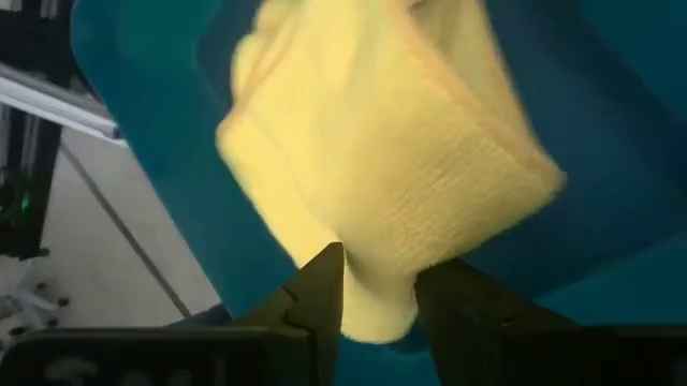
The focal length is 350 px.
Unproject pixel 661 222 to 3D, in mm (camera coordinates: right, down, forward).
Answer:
(117, 10, 127)

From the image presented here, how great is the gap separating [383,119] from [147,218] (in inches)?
80.17

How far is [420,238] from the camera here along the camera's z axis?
0.304 feet

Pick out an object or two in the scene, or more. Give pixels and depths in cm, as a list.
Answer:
- folded yellow towel (388, 161): 9.3 cm

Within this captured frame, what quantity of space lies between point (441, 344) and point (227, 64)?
0.202 metres

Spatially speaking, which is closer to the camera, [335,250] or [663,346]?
[663,346]

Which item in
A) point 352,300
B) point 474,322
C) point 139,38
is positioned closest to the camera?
point 474,322

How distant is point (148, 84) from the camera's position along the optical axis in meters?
0.206

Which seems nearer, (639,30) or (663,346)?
(663,346)

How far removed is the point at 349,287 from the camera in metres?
0.112

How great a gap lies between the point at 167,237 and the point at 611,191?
1.939m

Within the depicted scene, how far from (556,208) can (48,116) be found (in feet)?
1.185

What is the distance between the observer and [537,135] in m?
0.142

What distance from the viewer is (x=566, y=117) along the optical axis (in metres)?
0.136

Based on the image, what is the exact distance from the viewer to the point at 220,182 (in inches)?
7.52

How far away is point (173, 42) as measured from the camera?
8.54 inches

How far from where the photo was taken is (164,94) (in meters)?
0.210

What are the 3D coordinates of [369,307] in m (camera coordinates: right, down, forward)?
(0.008, 0.036, 0.113)
